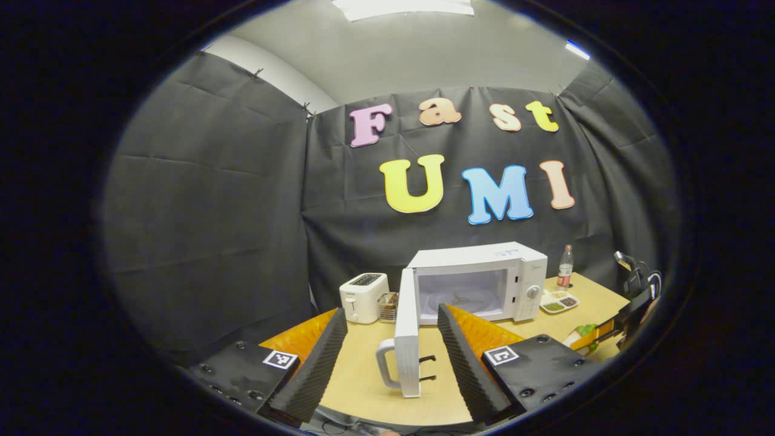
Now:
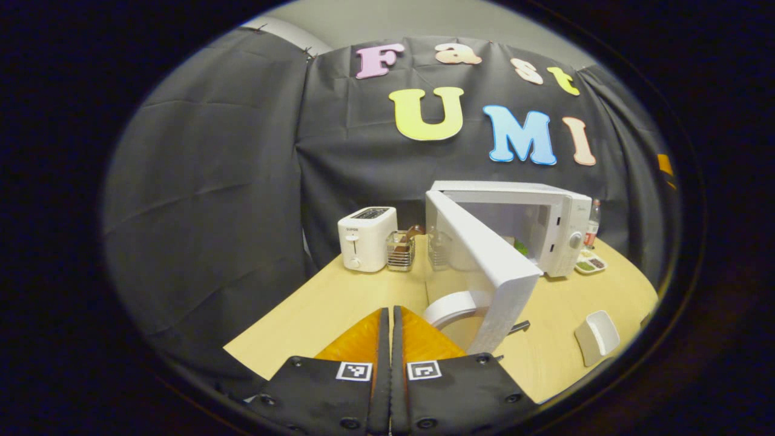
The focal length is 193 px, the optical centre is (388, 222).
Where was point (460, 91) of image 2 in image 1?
[441, 158]
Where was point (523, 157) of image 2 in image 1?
[500, 216]
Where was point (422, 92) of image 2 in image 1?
[408, 162]
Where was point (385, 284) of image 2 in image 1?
[378, 332]
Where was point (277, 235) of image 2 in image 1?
[288, 291]
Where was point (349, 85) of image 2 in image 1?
[345, 154]
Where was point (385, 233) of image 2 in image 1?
[376, 296]
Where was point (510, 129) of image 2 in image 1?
[487, 190]
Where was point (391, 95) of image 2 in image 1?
[381, 167]
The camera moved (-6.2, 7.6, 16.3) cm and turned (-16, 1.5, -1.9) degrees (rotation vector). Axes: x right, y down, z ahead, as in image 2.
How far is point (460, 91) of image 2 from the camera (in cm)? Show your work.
In image 1: (441, 158)
Lens distortion: too large to triangulate
Depth by eye ≈ 65.9 cm
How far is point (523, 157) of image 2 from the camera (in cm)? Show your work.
In image 1: (500, 216)
Lens distortion: too large to triangulate
Depth by eye ≈ 67.7 cm
